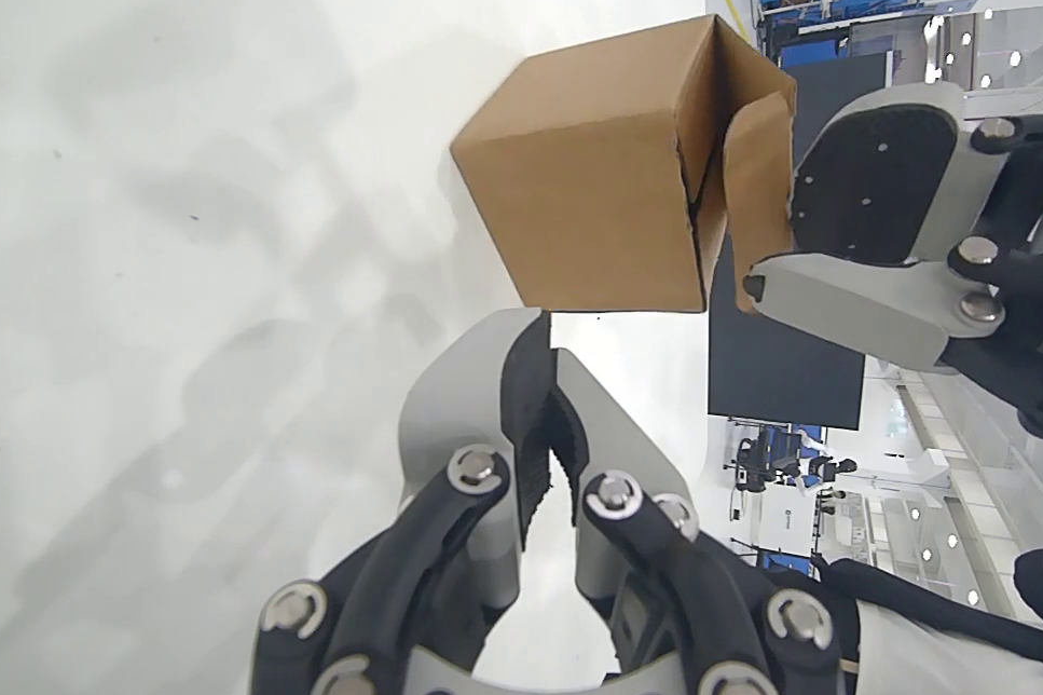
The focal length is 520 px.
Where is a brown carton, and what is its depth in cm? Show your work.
Pixel: (592, 172)
Endpoints: (481, 214), (790, 143)
Span in pixels = √((790 − 481)² + (214 − 143)²) = 317 px
Real span ≈ 11.3 cm
Depth = focal length × real span ÷ span in pixels = 520 × 11.3 ÷ 317 = 18.5 cm
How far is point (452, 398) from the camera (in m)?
0.096
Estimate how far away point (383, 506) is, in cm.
16.8
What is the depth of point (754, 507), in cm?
624.6
